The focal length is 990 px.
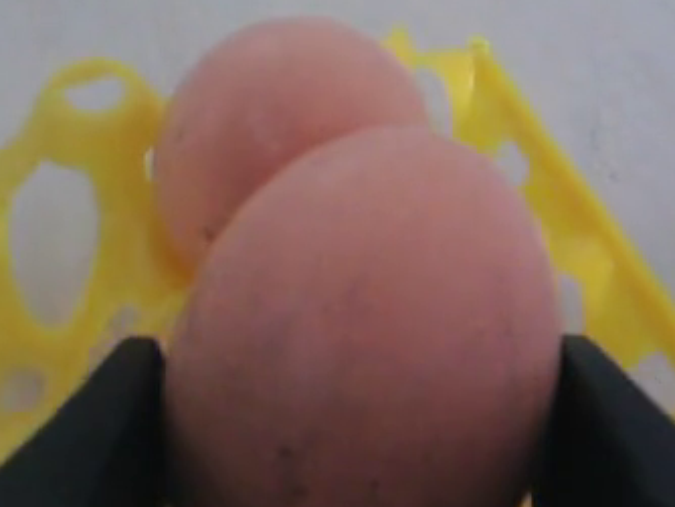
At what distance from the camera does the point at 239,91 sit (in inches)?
5.40

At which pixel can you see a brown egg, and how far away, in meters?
(346, 287), 0.097 meters

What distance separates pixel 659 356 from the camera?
0.553 feet

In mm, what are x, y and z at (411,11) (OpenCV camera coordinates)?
(18, -60, 242)

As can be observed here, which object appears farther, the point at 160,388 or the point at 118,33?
the point at 118,33

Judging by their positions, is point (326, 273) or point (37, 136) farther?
point (37, 136)

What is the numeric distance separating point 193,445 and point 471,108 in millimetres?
114

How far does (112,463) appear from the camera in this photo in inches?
3.77

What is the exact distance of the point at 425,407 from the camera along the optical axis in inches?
3.79

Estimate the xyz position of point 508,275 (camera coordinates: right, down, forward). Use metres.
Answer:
(0.018, 0.002, 0.104)

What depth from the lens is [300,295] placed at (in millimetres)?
98

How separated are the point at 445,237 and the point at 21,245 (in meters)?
0.117

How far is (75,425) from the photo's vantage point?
0.098 m

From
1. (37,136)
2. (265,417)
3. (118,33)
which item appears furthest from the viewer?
(118,33)

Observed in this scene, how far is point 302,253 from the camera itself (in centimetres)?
10.0

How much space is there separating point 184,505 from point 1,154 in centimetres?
8.7

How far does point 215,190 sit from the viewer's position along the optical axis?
0.137 m

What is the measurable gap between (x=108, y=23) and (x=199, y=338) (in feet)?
0.479
